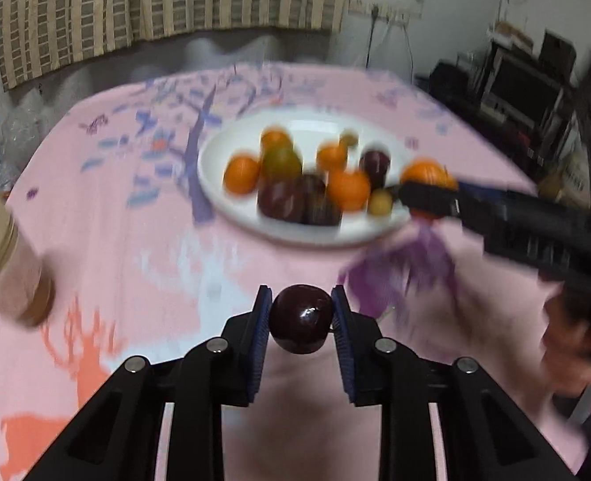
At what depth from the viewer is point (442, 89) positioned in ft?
3.26

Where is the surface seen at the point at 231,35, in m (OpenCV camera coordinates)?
(-0.254, -0.788, 0.816)

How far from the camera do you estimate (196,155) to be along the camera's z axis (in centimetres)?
32.7

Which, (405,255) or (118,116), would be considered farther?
(118,116)

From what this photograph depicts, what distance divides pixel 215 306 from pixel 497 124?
1.22m

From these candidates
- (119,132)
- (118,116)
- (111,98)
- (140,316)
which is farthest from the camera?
(111,98)

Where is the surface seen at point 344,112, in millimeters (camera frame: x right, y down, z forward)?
(92, -238, 464)

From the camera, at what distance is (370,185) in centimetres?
26.5

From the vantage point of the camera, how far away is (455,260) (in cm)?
25.4

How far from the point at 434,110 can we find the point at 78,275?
696 mm

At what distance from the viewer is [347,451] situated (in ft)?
0.46

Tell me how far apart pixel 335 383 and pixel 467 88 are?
4.729 ft

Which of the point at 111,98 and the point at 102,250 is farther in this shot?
the point at 111,98

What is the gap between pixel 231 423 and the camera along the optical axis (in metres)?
0.15

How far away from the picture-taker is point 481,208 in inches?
3.96

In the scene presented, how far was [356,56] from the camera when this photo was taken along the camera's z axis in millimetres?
1026

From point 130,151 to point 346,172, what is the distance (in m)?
0.30

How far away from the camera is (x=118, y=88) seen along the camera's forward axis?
1.573ft

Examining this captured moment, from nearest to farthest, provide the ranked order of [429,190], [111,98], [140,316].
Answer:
1. [429,190]
2. [140,316]
3. [111,98]

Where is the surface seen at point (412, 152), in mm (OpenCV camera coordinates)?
(187, -138, 389)

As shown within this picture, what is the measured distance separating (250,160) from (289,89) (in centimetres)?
35.0

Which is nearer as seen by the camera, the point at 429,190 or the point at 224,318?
the point at 429,190

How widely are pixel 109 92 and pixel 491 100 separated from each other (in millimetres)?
1762
